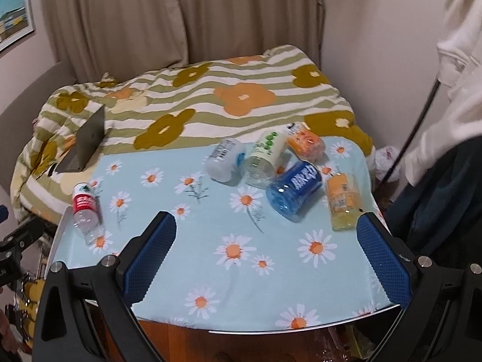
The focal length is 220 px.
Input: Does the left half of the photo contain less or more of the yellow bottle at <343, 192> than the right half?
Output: less
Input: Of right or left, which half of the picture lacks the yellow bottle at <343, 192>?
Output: left
